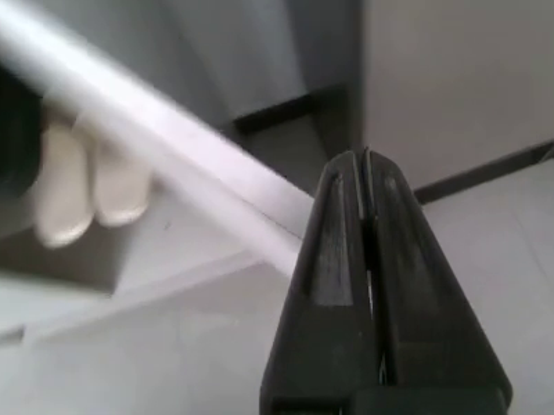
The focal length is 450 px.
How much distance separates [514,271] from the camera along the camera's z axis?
93.4 cm

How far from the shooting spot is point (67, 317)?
1014 mm

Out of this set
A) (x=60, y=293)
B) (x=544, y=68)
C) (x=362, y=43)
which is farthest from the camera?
(x=60, y=293)

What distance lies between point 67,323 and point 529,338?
982mm

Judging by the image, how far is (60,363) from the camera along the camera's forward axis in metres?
1.047

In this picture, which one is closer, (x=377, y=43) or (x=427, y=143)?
(x=377, y=43)

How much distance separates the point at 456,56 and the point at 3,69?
0.412 metres

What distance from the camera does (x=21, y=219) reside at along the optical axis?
662mm

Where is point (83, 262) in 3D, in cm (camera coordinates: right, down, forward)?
(-36.0, 10.2, 90.5)

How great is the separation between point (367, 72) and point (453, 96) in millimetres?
152

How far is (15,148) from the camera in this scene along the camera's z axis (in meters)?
0.410

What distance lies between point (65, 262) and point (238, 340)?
1.244 ft

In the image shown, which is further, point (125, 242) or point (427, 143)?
point (125, 242)

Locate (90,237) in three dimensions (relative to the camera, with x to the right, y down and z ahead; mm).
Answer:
(-349, 55, 907)

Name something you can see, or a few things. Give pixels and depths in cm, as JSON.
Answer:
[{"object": "cream slippers", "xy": [89, 170], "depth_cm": 67.5}]

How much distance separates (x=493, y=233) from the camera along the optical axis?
95.9 centimetres

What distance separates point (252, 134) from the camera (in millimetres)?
1079

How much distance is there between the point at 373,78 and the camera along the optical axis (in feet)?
1.334
